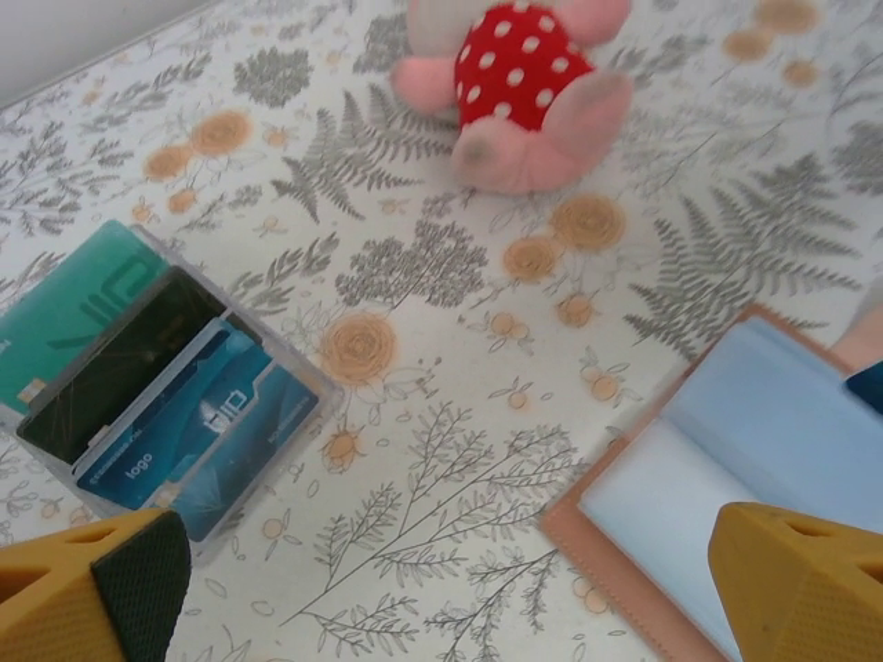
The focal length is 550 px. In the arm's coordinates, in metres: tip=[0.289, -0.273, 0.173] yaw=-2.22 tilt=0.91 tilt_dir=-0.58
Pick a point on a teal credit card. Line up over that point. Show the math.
Teal credit card: at (102, 276)
Spot straight below the gripper: (479, 575)
Gap right in the image ≈ -0.166 m
Gap up in the image ≈ 0.125 m
Image right, in the arm's axes = (cos(yaw), sin(yaw)) = (cos(-2.22), sin(-2.22)) = (-0.605, -0.797)
Image up, in the arm's axes = (-sin(yaw), cos(yaw)) = (0.797, -0.605)
Move = gap right × image right + gap up × image up = -0.166 × (-0.605, -0.797) + 0.125 × (0.797, -0.605) = (0.200, 0.057) m
Target = tip + move = (0.289, -0.273) + (0.200, 0.057) = (0.489, -0.216) m
Distance to move = √(0.200² + 0.057²) = 0.208 m
Already lined up (within 0.02 m)? 0.208 ≥ 0.02, so no
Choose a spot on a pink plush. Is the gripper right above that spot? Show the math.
Pink plush: at (541, 113)
Spot straight below the gripper: (479, 575)
Gap right in the image ≈ 0.042 m
Gap up in the image ≈ 0.209 m
Image right, in the arm's axes = (cos(yaw), sin(yaw)) = (cos(-2.22), sin(-2.22)) = (-0.605, -0.797)
Image up, in the arm's axes = (-sin(yaw), cos(yaw)) = (0.797, -0.605)
Move = gap right × image right + gap up × image up = 0.042 × (-0.605, -0.797) + 0.209 × (0.797, -0.605) = (0.141, -0.160) m
Target = tip + move = (0.289, -0.273) + (0.141, -0.160) = (0.430, -0.433) m
Distance to move = √(0.141² + (-0.160)²) = 0.213 m
Lined up (within 0.02 m)? 0.213 ≥ 0.02, so no
